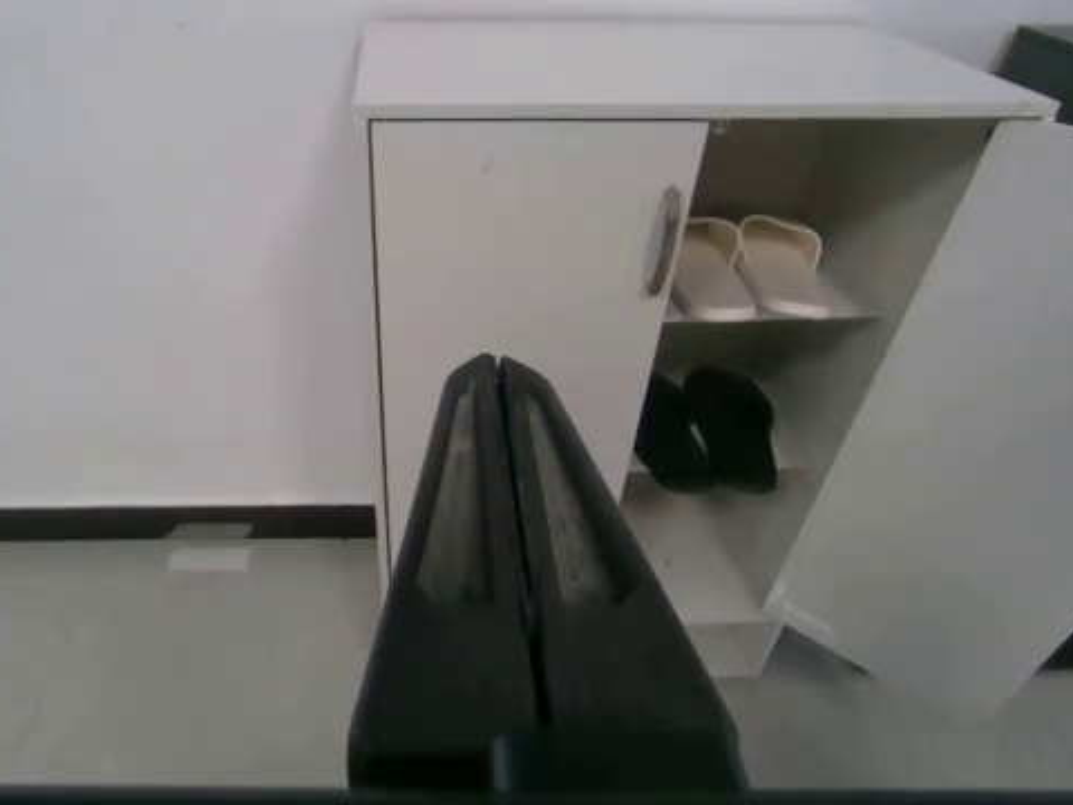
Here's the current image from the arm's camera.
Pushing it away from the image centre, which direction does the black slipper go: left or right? right
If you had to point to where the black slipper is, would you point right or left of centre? right
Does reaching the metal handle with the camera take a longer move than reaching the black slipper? no
